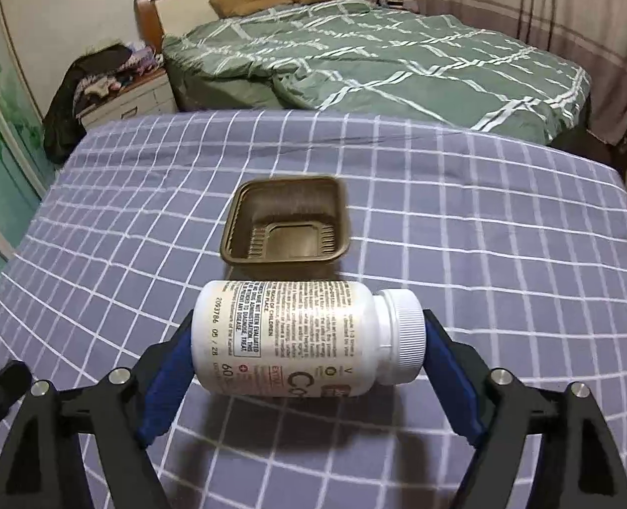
**Tell me how far into the scene the spot at <192, 448> sits, measured from the camera. Give it in feet.**
0.4 feet

**Which one is closer to the lens, the spot at <491, 337> or the spot at <181, 93>, in this image?**
the spot at <491, 337>

**Estimate the camera's range to the spot at <353, 16>. Give it in feet.**
4.9 feet

